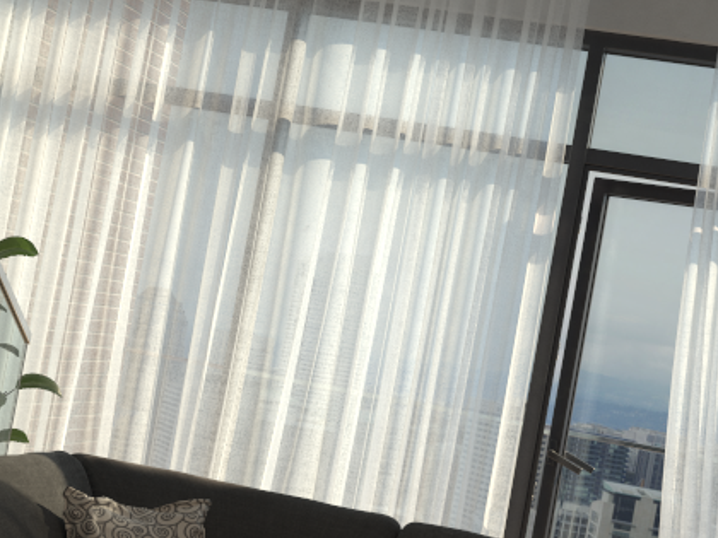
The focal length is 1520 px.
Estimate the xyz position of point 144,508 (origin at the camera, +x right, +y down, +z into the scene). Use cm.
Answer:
(-55, 61, 388)

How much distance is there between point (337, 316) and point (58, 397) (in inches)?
45.1

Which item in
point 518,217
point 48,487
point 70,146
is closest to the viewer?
point 48,487

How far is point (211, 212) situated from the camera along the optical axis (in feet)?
19.1

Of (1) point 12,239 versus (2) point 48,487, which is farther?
(1) point 12,239

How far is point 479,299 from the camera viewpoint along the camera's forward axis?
5455mm

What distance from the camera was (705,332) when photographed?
5.31m

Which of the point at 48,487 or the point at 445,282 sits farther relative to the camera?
the point at 445,282

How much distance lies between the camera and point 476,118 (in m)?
5.53

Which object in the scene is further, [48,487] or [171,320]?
[171,320]

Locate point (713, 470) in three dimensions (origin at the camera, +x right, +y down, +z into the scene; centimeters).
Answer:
(122, 69, 516)

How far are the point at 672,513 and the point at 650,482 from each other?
56cm

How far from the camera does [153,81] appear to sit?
5.92 m

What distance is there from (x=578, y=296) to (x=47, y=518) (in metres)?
2.71

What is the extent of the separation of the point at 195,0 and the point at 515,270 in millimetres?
1598

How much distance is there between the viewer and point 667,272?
5740 millimetres

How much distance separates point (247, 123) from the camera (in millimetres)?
5849

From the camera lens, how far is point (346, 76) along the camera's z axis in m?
5.79

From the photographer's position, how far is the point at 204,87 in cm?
575

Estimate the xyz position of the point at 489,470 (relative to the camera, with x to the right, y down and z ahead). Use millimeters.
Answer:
(479, 737, 5524)

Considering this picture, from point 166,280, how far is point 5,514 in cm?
241

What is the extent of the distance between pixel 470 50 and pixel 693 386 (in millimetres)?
1457

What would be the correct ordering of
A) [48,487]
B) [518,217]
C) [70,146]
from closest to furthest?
[48,487] < [518,217] < [70,146]
